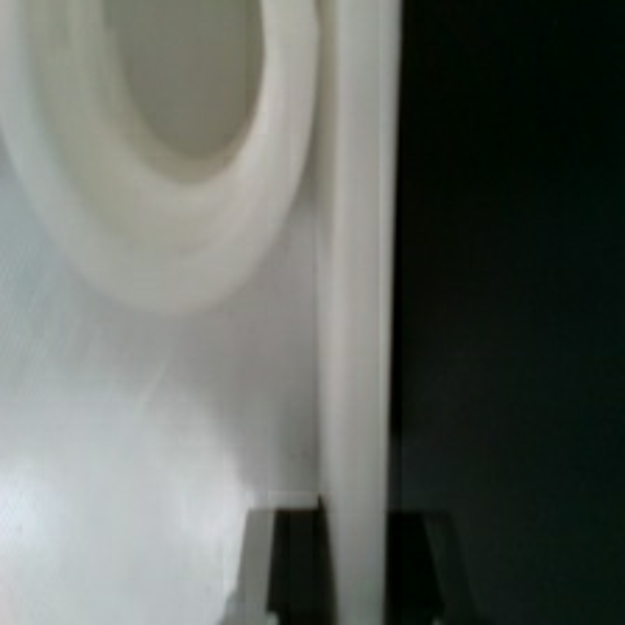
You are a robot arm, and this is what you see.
Given the spot at pixel (517, 548) and the spot at pixel (514, 54), the farther one from the lens is the spot at pixel (517, 548).
The z-distance from the camera to the spot at pixel (534, 372) is 10.1cm.
Between the spot at pixel (450, 196) and the spot at pixel (556, 567), the more distant from the lens is the spot at pixel (556, 567).
